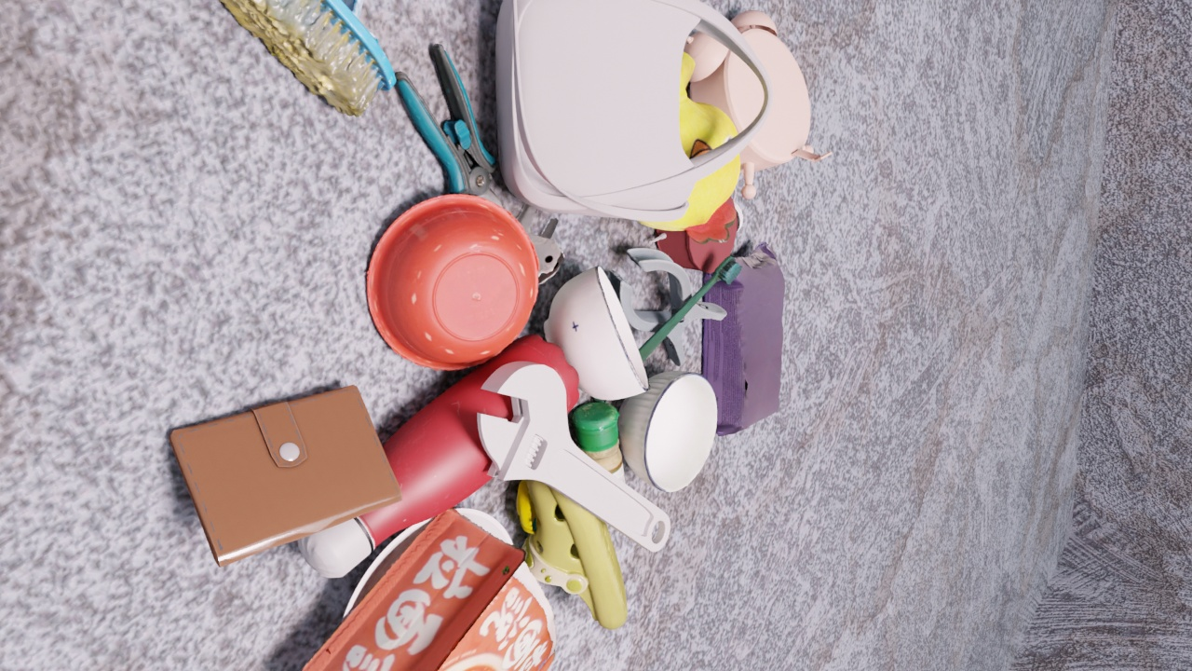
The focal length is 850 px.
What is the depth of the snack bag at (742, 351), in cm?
94.3
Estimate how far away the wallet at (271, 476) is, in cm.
53.1
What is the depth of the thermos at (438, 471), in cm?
62.4
